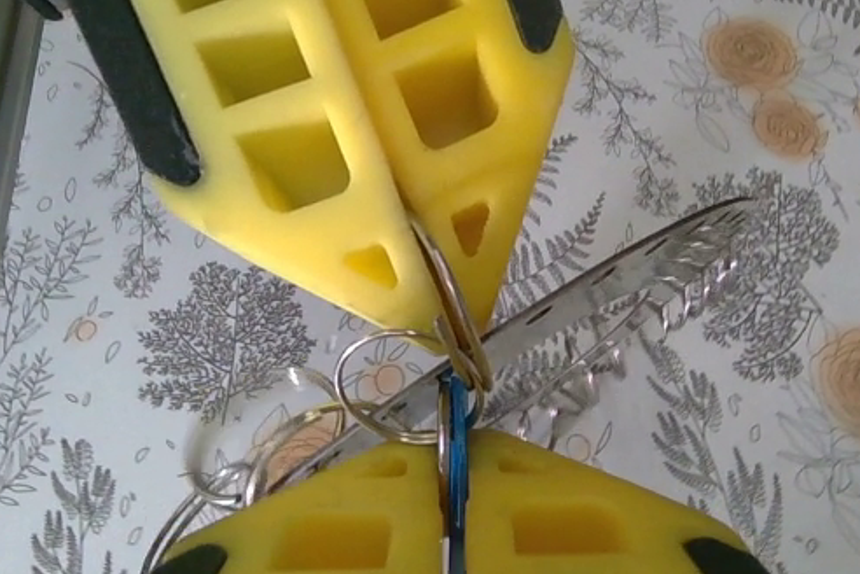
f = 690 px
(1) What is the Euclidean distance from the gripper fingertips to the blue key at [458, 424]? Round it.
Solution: Close to 1 centimetre.
